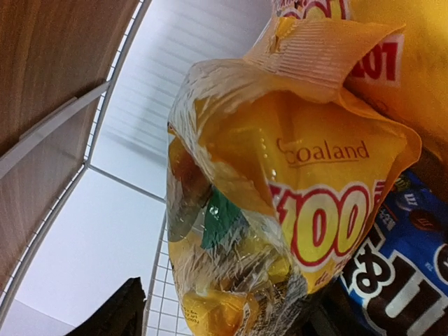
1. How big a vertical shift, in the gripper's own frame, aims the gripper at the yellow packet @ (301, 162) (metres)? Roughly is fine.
Go 0.07 m up.
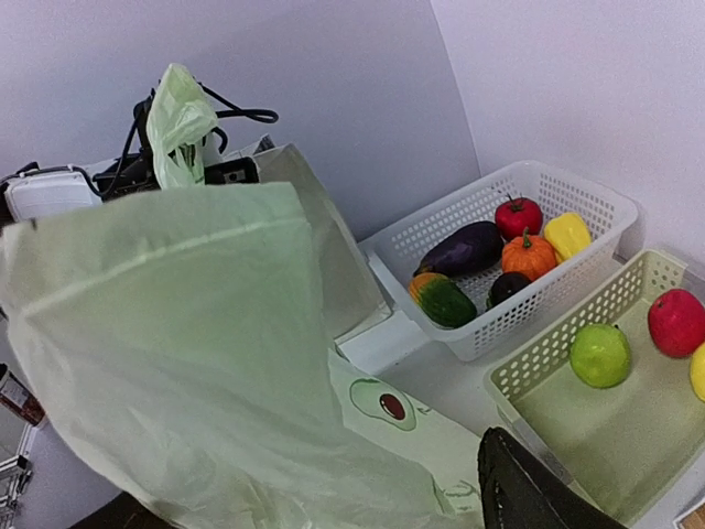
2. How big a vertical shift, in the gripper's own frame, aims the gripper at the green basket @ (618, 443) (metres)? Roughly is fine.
Go 0.21 m down.
